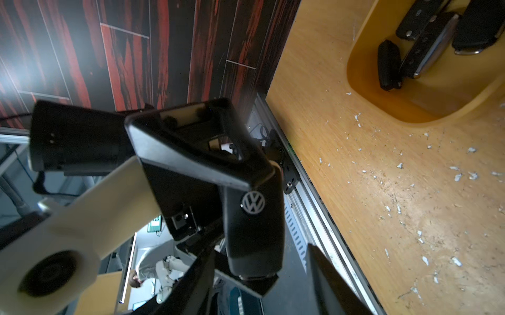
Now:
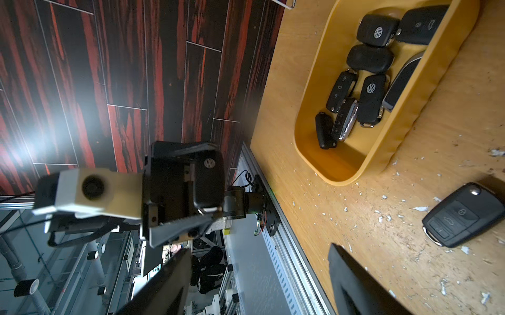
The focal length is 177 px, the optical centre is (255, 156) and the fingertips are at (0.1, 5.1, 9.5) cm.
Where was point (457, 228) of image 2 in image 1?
out of view
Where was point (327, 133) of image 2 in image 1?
[392, 68]
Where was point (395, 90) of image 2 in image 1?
out of view
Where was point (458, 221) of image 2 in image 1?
out of view
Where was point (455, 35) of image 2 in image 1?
out of view
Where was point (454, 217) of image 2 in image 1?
out of view
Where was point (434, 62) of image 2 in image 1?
out of view
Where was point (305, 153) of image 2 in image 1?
[361, 92]
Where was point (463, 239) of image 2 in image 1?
out of view
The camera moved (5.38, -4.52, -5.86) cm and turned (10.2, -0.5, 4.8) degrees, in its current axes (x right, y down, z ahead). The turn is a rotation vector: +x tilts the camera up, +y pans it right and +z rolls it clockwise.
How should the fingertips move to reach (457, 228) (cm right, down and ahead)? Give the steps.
In image 1: out of view, so can't triangulate
Depth by eye ≈ 16.7 cm
Right of the camera ≈ 19.2 cm
Down from the camera ≈ 6.5 cm
Offset = (right, down, depth) − fingertips = (19.2, 6.5, 16.7) − (0.1, 5.1, 9.5) = (19.1, 1.4, 7.2) cm
Between the fingers? no
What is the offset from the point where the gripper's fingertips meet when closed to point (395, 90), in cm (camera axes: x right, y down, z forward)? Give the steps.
In image 1: out of view, so can't triangulate
Depth by eye ≈ 22.1 cm
Right of the camera ≈ 17.6 cm
Down from the camera ≈ -7.7 cm
Offset = (right, down, depth) − fingertips = (17.6, -7.7, 22.1) − (0.1, 5.1, 9.5) = (17.5, -12.8, 12.6) cm
Between the fingers? no
